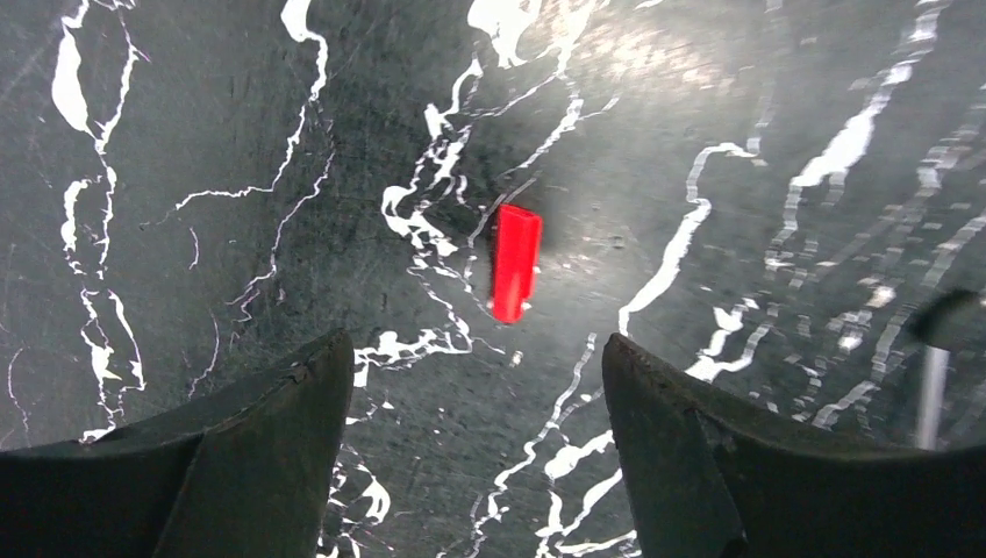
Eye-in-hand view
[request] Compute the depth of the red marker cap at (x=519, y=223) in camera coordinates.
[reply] approximately 0.164 meters
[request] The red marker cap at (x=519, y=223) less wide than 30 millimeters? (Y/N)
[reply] Y
